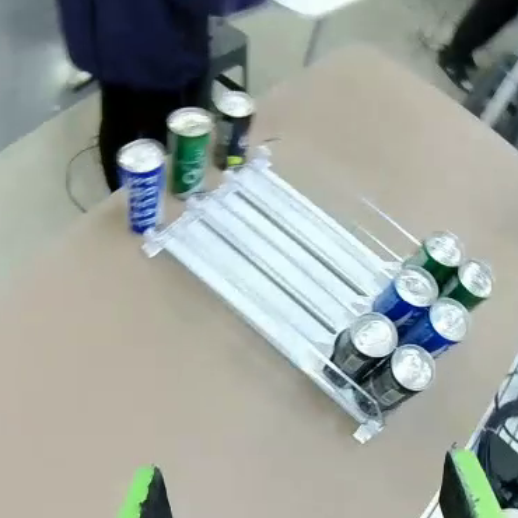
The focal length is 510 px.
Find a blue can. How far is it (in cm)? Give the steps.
Location: (443, 326)
Opposite edges: (422, 347), (463, 307)
Span in the image = √((463 − 422)² + (347 − 307)²) = 57 px
Actual span ≈ 6.5 cm
Distance from the camera = focal length × actual span / span in the image = 510 × 6.5 / 57 = 58.2 cm
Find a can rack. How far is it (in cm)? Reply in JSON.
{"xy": [282, 261], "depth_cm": 68.3}
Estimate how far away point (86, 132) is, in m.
1.827
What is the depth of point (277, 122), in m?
0.798
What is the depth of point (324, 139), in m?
0.802
